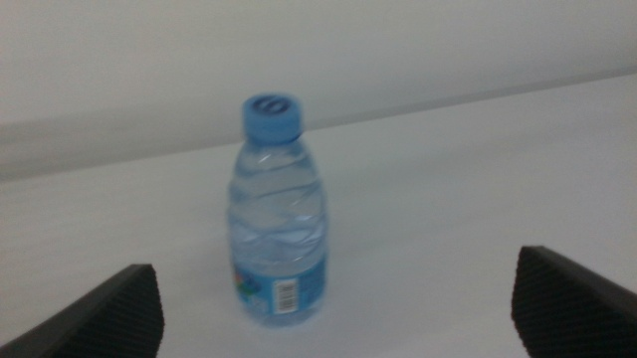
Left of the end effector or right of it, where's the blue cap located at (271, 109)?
Left.
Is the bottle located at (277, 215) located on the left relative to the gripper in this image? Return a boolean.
True
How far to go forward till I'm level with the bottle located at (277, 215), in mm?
Around 138 mm.
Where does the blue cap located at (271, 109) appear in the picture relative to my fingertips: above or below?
Above.
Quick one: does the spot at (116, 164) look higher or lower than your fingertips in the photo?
Higher.
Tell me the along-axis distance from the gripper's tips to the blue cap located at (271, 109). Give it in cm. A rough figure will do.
Around 14 cm.
